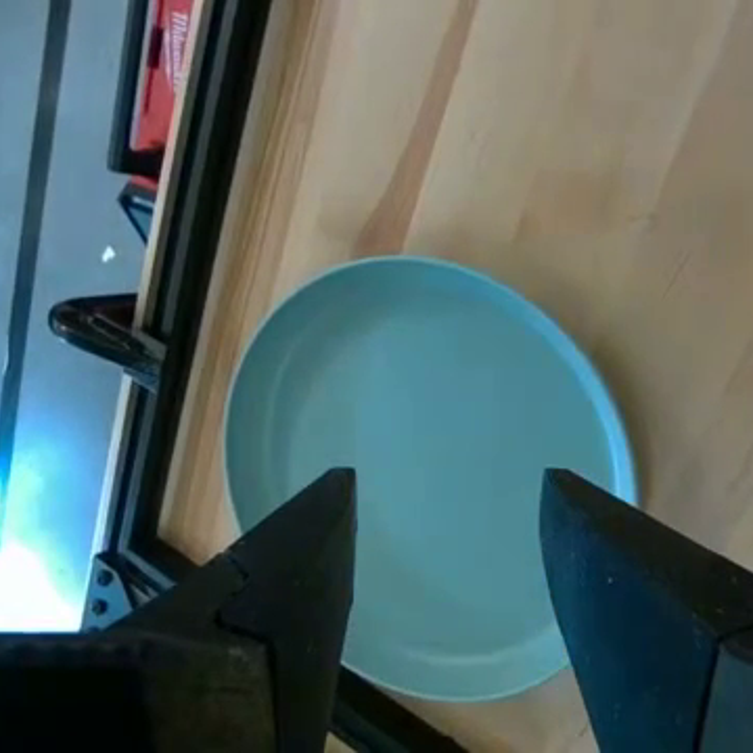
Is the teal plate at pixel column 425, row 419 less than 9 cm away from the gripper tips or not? No
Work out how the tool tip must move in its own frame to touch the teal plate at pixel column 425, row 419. Right by 0.2 cm, down by 5.8 cm, forward by 17.0 cm
